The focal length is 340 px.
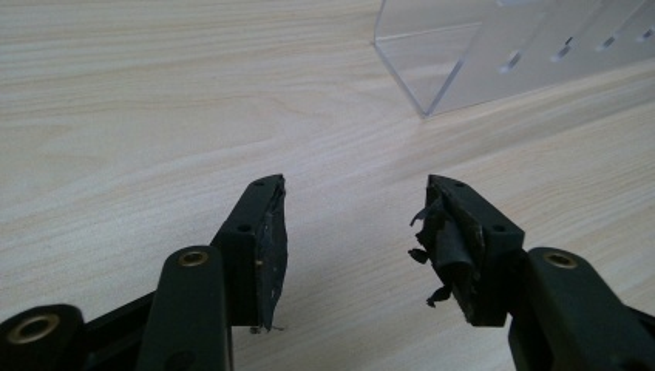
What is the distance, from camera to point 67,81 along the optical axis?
0.159 m

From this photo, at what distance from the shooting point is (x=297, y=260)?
0.136 metres

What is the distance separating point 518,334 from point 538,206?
0.410 ft

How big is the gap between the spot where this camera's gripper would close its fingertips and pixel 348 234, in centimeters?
3.6

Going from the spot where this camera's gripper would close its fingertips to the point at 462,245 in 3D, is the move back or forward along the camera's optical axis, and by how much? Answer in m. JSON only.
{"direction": "back", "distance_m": 0.033}

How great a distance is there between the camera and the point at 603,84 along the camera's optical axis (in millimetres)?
234

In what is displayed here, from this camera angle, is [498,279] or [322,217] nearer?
[498,279]

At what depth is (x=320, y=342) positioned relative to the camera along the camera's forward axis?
0.122 meters

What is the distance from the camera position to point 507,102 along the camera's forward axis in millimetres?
206

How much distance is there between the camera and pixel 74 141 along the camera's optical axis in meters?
0.145

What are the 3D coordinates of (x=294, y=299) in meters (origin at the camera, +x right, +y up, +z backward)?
(-0.012, -0.044, -0.128)

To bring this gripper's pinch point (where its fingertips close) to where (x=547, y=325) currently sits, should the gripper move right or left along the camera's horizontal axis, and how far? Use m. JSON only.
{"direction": "right", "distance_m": 0.027}

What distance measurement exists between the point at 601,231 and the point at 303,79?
17.5cm

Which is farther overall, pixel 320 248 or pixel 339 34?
pixel 339 34

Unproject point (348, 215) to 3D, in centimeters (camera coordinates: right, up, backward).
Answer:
(1.0, -1.4, -14.9)

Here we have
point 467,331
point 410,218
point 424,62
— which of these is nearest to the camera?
point 467,331

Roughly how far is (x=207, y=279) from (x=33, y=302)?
0.096m

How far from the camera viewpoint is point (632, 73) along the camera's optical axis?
9.69 inches

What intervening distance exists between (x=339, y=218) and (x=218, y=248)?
8.1 cm

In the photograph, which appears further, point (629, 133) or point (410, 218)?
point (629, 133)

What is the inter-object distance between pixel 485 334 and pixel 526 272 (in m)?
0.082

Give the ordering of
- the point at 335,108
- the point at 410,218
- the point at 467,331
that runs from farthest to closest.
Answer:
the point at 335,108
the point at 410,218
the point at 467,331

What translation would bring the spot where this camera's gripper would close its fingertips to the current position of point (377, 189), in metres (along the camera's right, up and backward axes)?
(0.014, 0.005, -0.047)

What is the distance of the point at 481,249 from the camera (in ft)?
0.239

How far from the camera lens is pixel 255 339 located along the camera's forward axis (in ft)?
0.391

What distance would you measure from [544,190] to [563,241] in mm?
28

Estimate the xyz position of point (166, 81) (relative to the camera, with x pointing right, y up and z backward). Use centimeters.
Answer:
(-8.1, 5.3, -16.9)
